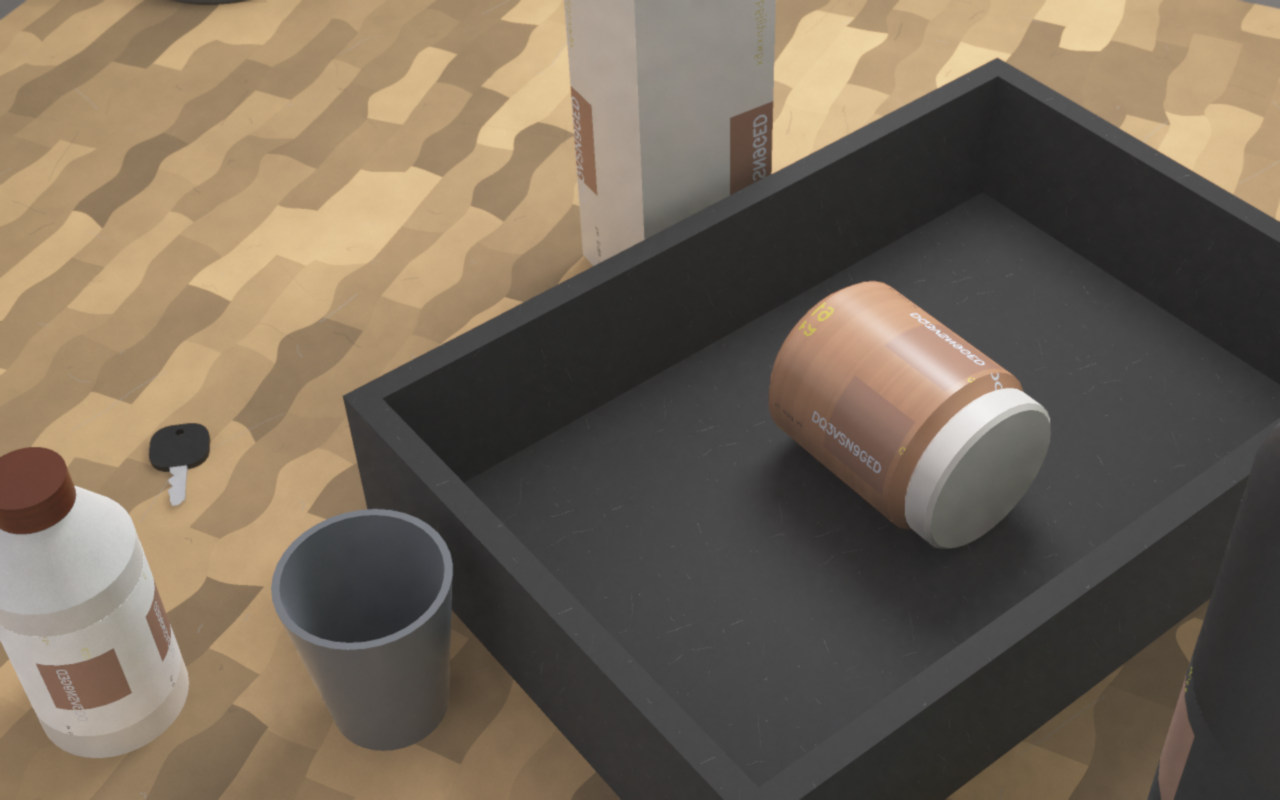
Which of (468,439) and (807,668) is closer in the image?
(807,668)

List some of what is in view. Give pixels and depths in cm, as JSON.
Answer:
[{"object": "bottle", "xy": [82, 612], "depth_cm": 61.3}, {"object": "cup", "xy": [365, 601], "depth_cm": 67.7}]

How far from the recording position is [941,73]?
983mm

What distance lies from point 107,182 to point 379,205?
154 mm

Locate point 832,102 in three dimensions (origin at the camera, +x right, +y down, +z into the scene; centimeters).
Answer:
(10.8, -16.8, 96.6)

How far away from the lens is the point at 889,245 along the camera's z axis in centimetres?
87.1

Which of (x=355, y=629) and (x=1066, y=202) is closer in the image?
(x=355, y=629)

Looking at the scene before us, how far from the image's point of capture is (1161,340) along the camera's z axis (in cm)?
81.4

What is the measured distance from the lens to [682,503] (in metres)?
0.75

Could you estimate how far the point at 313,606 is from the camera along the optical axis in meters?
0.66

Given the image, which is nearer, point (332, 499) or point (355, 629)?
point (355, 629)

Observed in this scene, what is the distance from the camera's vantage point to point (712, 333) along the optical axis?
2.686 feet

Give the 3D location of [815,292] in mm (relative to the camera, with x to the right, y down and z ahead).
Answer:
(87, -53, 847)

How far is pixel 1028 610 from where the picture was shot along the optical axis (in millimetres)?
612

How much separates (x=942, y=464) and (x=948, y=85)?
0.25m

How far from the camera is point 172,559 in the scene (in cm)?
74.2

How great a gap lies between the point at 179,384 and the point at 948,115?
1.294 ft

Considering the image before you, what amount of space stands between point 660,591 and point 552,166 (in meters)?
0.30
